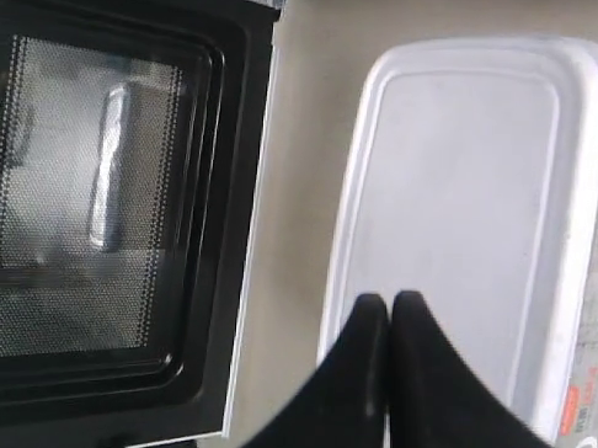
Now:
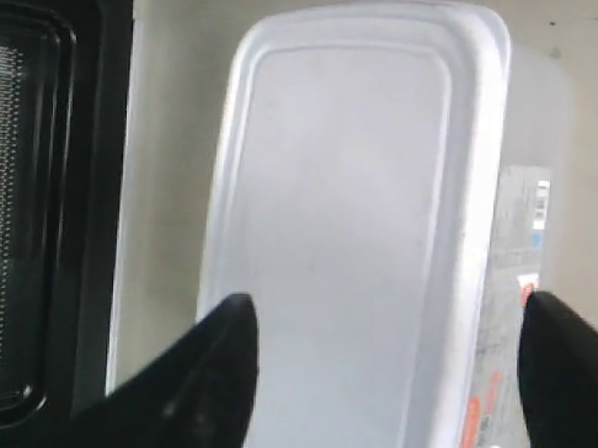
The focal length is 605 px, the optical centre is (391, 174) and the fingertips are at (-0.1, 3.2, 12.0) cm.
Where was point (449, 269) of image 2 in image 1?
[553, 267]
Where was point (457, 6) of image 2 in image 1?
[566, 40]
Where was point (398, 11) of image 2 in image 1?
[512, 44]
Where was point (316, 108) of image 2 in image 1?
[437, 125]
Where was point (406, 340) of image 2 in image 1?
[513, 328]
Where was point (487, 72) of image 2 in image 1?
[593, 97]
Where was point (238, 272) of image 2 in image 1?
[362, 265]
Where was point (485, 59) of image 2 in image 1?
[590, 87]
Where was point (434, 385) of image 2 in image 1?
[538, 368]
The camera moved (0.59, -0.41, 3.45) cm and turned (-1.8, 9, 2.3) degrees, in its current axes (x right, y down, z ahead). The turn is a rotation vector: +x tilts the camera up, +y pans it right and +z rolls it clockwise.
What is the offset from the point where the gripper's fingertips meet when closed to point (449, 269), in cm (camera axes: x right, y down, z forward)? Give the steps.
Match in image 1: (553, 267)
Lens distortion: small
With the camera's turn undone = (553, 267) rotated by (1.8, -9, -2.3) degrees = (457, 241)
Shift in y = 241 - 269 = -28 px
Pixels from centre = 241 - 174 = 67 px
Depth = (focal length * move down - pixels from centre * move ahead) / shift = (605 * (-0.41) - 67 * 3.45) / (-28) = (-248.05 - 231.15) / (-28) = -479.2 / (-28) = 17.1 cm
Right of the camera = (x - centre x) * depth / focal length = (449 - 391) * 17.1 / 605 = 1.6 cm
Down from the camera = (y - centre y) * depth / focal length = (269 - 174) * 17.1 / 605 = 2.7 cm
From the fingertips = (right, down, depth) - fingertips = (1.6, 2.7, 17.1) - (-0.1, 3.2, 12.0) = (1.7, -0.5, 5.1) cm
Is that point where the fingertips would close? no
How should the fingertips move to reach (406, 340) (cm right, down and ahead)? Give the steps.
Match in image 1: (513, 328)
Lens distortion: small
With the camera's turn undone = (513, 328) rotated by (1.8, -9, -2.3) degrees = (421, 302)
Shift in y = 302 - 340 = -38 px
Pixels from centre = 302 - 174 = 128 px
Depth = (focal length * move down - pixels from centre * move ahead) / shift = (605 * (-0.41) - 128 * 3.45) / (-38) = (-248.05 - 441.6) / (-38) = -689.65 / (-38) = 18.1 cm
Right of the camera = (x - centre x) * depth / focal length = (406 - 391) * 18.1 / 605 = 0.4 cm
Down from the camera = (y - centre y) * depth / focal length = (340 - 174) * 18.1 / 605 = 5.0 cm
From the fingertips = (right, down, depth) - fingertips = (0.4, 5.0, 18.1) - (-0.1, 3.2, 12.0) = (0.5, 1.8, 6.1) cm
Is that point where the fingertips would close? no
